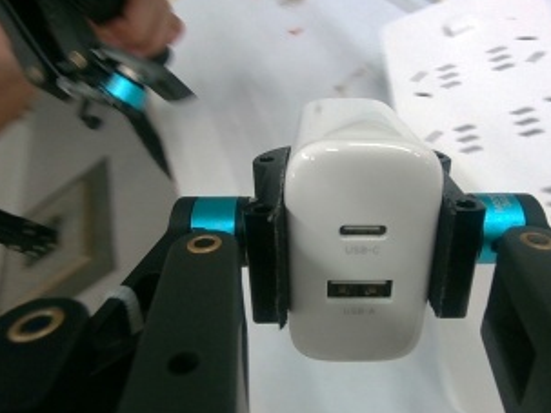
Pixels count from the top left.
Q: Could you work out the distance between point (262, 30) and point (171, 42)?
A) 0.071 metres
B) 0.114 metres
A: B)
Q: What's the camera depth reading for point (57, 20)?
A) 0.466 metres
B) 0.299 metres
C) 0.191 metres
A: C)
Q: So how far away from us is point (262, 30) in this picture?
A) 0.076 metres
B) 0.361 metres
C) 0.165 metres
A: B)
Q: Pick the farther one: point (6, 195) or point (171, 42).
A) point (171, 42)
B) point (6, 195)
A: B)
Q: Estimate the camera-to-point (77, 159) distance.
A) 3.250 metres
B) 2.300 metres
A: B)
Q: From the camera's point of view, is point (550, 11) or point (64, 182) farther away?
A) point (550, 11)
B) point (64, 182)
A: B)
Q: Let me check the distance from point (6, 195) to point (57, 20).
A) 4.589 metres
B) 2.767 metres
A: B)
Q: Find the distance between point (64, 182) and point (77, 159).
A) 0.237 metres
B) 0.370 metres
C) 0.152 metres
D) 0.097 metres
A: C)
